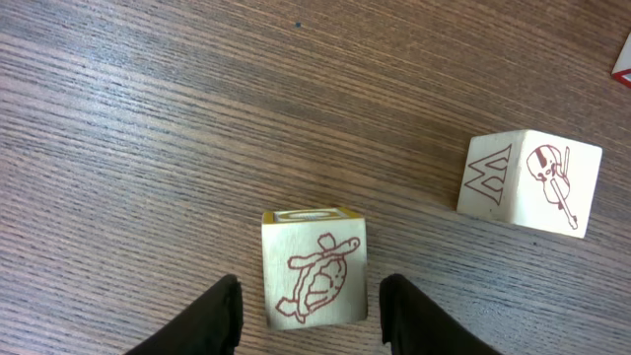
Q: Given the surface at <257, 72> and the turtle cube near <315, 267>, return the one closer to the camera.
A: the turtle cube near <315, 267>
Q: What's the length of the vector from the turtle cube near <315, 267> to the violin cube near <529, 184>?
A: 0.073 metres
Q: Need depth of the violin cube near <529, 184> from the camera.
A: 0.101 metres
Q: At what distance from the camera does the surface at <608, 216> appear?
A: 0.141 metres
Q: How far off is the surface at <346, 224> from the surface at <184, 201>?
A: 0.061 metres
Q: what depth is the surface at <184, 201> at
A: 0.115 metres
